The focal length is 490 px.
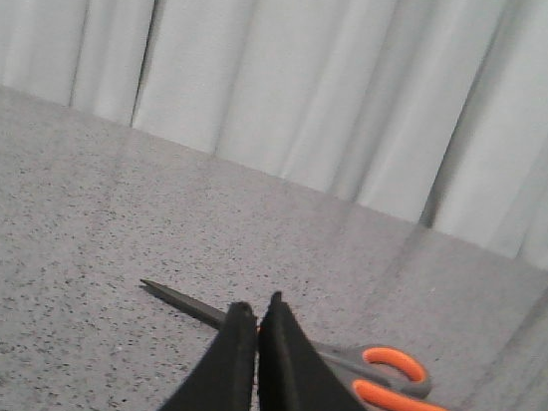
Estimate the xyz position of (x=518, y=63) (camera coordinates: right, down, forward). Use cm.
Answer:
(29.5, -17.2, 60.5)

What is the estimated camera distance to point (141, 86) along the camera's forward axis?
55.7cm

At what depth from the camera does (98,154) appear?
460mm

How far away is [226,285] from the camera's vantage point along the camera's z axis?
329 millimetres

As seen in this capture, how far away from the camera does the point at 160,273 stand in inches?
12.28

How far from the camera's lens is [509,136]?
0.627 metres

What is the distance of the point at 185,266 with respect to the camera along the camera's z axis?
0.331 metres

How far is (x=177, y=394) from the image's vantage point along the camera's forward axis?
2.97 inches

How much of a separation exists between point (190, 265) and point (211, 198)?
0.140 m

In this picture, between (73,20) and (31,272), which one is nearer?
(31,272)

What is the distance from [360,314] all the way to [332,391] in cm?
29.7

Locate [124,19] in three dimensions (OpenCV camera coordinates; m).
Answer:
(-0.160, -0.199, 0.522)

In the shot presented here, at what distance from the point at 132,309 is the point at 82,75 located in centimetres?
37.1

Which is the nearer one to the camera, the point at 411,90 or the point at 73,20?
the point at 73,20

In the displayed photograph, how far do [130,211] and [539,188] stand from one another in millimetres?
544

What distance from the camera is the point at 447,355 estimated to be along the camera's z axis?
14.26 inches

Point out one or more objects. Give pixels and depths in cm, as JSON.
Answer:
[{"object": "scissors", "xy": [394, 377], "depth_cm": 29.1}]

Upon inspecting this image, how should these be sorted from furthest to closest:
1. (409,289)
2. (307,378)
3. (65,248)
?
(409,289) → (65,248) → (307,378)
